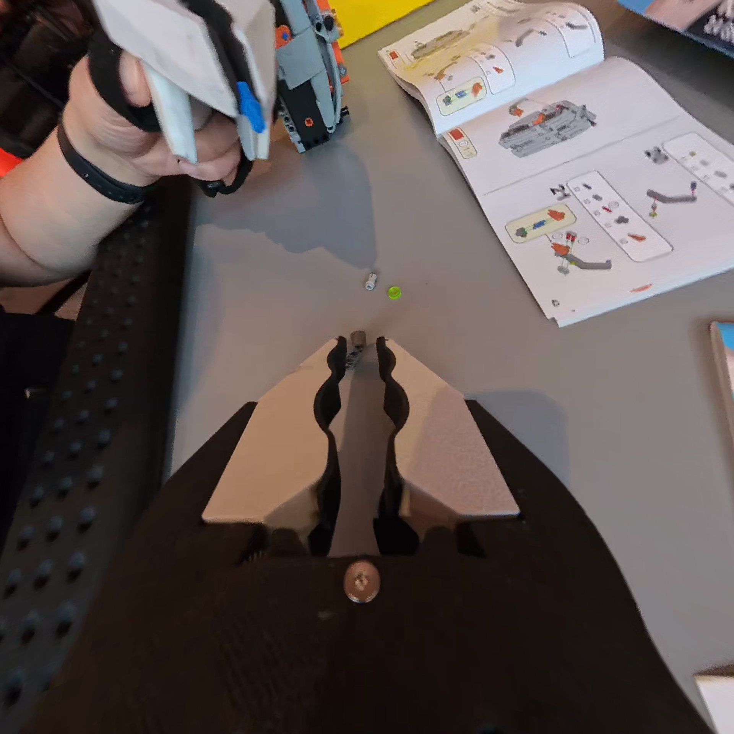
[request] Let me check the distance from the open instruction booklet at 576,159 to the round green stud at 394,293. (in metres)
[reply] Approx. 0.139 m
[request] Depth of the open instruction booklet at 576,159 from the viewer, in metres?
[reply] Approx. 0.191 m
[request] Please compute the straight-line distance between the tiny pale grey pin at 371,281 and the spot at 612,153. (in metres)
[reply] Approx. 0.163 m
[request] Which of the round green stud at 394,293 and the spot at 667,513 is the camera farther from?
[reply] The round green stud at 394,293
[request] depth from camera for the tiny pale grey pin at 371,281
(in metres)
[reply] Approx. 0.198 m
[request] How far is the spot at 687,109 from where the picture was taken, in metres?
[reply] Approx. 0.185 m
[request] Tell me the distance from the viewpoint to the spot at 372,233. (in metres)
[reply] Approx. 0.222 m
